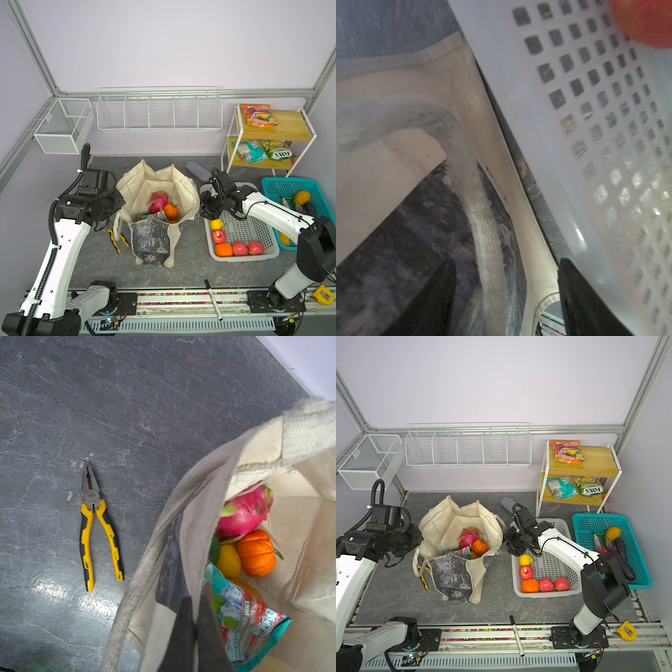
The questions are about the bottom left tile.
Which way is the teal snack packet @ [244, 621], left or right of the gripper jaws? To center on the teal snack packet @ [244, 621], the arm must translate right.
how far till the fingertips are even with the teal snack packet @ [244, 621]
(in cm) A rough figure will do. For the fingertips to be even with the teal snack packet @ [244, 621], the arm must advance 6 cm.
